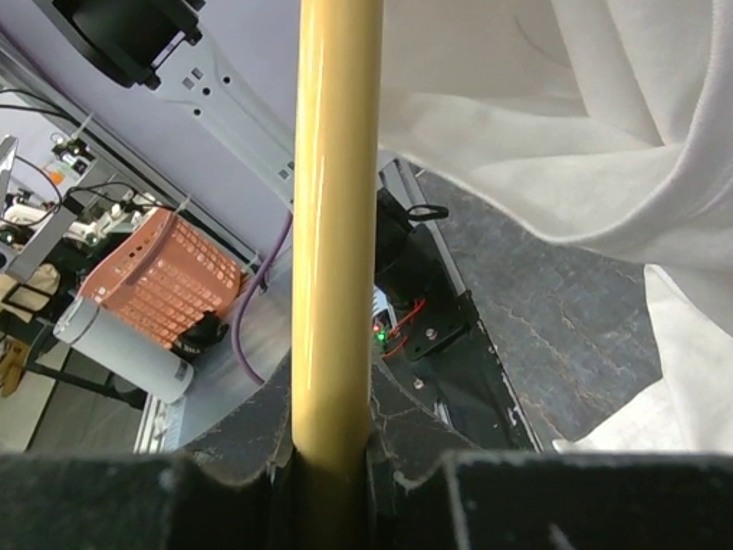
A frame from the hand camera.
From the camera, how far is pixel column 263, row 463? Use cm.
About 7 cm.
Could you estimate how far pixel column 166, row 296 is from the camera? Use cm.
It's 89 cm away.
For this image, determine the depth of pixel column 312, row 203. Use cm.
About 7 cm.
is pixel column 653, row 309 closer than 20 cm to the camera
no
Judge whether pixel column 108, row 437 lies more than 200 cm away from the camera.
yes
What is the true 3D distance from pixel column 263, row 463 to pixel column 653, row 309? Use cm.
About 41 cm, straight-line.
